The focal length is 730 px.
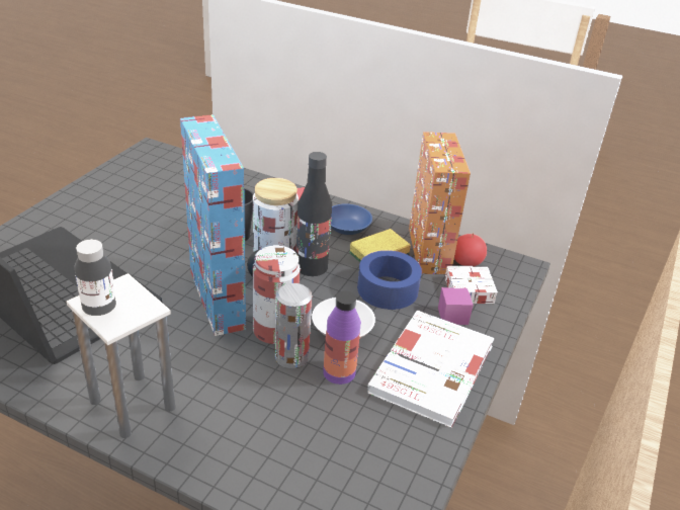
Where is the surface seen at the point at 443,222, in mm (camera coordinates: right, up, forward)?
(182, 58, 1281)

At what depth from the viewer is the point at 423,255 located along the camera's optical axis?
1.322 metres

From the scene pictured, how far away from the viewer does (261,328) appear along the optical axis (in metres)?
1.149

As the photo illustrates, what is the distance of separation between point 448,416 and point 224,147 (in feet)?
1.666

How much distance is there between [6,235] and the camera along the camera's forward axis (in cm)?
136.0

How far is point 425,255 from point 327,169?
64.0 cm

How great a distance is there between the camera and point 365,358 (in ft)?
3.793

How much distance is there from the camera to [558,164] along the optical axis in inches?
63.22

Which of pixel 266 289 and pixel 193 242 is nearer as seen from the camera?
pixel 266 289

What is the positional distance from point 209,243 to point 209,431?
0.887ft

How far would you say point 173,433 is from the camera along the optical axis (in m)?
1.009

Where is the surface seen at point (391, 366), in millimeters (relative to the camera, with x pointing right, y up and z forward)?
(79, -172, 1119)

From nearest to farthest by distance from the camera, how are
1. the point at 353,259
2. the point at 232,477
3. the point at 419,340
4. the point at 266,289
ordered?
the point at 232,477 < the point at 266,289 < the point at 419,340 < the point at 353,259

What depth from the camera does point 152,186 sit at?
1534mm

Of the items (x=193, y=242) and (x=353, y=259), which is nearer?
(x=193, y=242)

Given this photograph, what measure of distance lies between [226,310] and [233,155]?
0.845 ft

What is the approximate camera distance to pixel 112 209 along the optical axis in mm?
1452

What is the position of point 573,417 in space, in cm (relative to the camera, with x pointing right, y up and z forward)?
(67.1, -46.7, 210.0)

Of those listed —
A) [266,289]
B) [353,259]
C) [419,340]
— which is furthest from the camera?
[353,259]

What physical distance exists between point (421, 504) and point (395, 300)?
39.0 cm

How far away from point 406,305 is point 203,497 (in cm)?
49.6

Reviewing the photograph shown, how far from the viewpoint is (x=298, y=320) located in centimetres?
106.4
